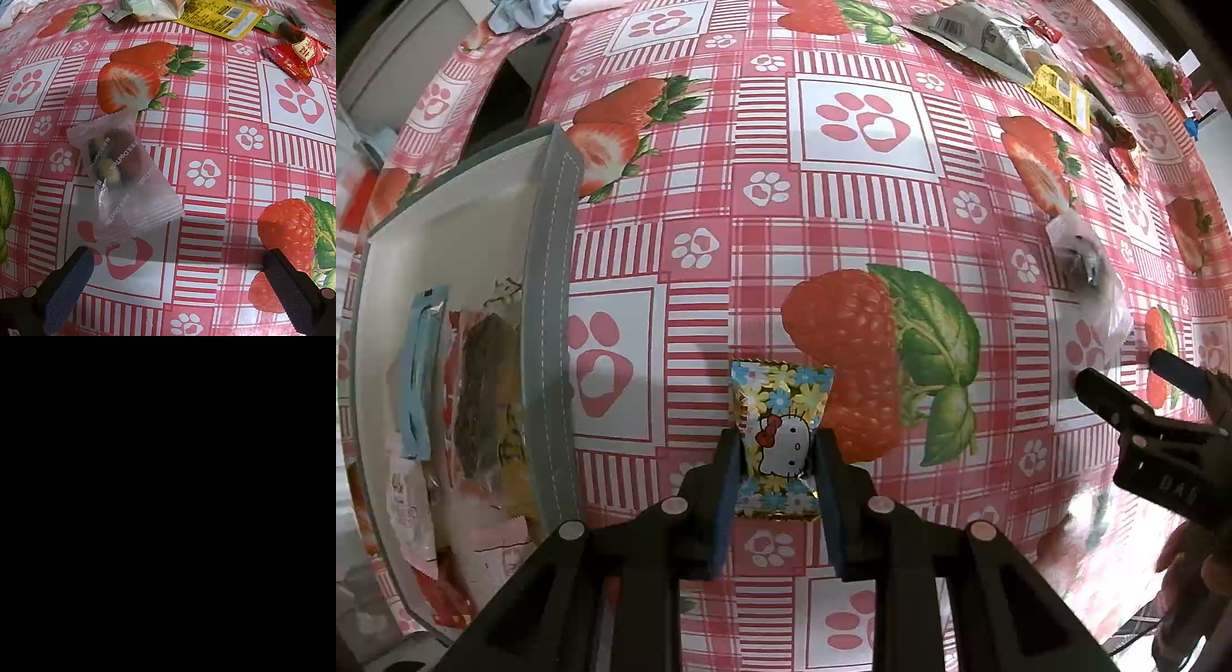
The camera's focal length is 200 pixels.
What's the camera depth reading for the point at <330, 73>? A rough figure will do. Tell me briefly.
Roughly 14 cm.
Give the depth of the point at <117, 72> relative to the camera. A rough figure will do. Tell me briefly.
Depth: 15 cm.
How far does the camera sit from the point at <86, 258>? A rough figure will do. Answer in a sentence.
The depth is 9 cm.
